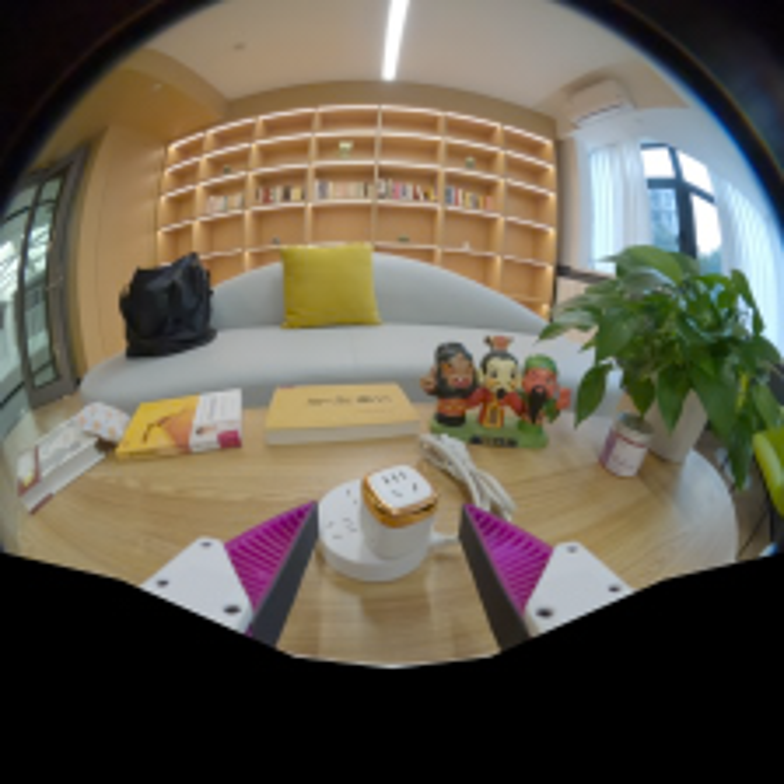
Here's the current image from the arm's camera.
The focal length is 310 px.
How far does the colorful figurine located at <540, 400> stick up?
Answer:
10.8 cm
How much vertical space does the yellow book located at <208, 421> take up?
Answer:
2.3 cm
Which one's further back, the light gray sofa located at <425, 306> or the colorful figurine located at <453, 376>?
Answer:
the light gray sofa
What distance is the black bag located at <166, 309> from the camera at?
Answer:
76.3 cm
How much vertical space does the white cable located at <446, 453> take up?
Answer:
3.7 cm
